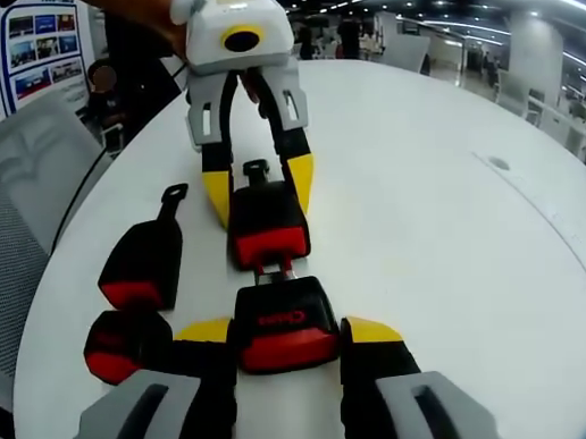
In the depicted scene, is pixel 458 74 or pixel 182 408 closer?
pixel 182 408

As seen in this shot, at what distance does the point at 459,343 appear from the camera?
4.34 inches

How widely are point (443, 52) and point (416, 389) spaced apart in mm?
5893

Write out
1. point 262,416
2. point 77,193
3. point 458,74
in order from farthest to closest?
point 458,74
point 77,193
point 262,416

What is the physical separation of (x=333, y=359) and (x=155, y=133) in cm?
53.4

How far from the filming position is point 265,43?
0.421ft

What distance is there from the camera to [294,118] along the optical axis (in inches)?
7.05

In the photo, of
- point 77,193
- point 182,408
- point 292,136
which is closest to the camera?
point 182,408

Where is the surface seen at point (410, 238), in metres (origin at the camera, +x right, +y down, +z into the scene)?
(0.098, 0.016, 0.182)

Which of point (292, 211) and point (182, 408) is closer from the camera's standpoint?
point (182, 408)

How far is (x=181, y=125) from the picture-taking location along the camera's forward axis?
0.458 m

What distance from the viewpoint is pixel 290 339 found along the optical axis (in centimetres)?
10.0

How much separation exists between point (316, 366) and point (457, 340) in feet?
0.302

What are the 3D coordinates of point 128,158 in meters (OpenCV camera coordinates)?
(-0.297, -0.113, 0.354)

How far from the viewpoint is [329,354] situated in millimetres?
102

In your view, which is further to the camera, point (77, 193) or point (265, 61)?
point (77, 193)

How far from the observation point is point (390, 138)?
1.105ft

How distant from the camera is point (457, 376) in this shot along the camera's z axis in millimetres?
94

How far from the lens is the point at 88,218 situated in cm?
22.2

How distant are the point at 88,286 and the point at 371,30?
5.784 m

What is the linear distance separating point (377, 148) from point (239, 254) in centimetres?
25.6

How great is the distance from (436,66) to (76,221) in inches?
219.84

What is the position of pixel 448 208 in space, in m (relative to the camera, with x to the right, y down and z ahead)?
(0.161, -0.012, 0.212)
